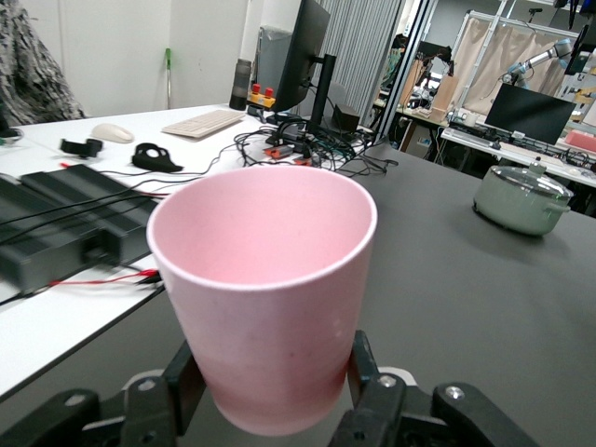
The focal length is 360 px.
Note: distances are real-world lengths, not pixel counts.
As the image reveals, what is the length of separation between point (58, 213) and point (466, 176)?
1.500 m

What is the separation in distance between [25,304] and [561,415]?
716mm

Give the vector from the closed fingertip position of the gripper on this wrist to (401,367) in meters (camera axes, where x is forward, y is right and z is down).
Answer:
(0.333, 0.150, 0.131)

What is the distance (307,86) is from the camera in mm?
1322

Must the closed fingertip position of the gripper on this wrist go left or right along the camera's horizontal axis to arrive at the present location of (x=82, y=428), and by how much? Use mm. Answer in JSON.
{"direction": "left", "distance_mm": 51}

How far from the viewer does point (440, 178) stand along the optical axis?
1416mm

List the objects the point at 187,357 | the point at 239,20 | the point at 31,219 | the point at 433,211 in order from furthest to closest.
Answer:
1. the point at 239,20
2. the point at 433,211
3. the point at 31,219
4. the point at 187,357

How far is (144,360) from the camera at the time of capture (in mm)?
411

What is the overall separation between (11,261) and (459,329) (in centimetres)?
65.3

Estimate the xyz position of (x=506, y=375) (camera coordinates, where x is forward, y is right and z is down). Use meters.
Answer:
(0.529, 0.304, 0.220)

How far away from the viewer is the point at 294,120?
4.238ft

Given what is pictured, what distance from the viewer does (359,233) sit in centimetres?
12.4

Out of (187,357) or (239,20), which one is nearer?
(187,357)

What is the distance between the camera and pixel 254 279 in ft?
0.526

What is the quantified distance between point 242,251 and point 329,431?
1.055 ft

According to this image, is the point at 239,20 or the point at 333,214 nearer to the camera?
the point at 333,214

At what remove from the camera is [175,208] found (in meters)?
0.126

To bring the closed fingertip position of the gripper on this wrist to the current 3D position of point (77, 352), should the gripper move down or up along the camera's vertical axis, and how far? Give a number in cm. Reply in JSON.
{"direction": "down", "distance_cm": 7.7}

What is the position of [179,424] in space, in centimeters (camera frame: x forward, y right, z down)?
(12.1, -4.1, 6.6)

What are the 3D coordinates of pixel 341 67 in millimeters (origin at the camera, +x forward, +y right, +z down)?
(2626, 294, -1169)

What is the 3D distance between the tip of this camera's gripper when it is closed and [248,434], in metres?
0.253

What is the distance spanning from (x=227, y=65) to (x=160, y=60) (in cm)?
52.3

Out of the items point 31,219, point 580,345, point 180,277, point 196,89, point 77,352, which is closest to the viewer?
point 180,277

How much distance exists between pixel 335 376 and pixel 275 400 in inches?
0.94

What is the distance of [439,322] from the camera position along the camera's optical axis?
605 millimetres

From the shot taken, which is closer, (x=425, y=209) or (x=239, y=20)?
(x=425, y=209)

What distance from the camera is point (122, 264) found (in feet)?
1.742
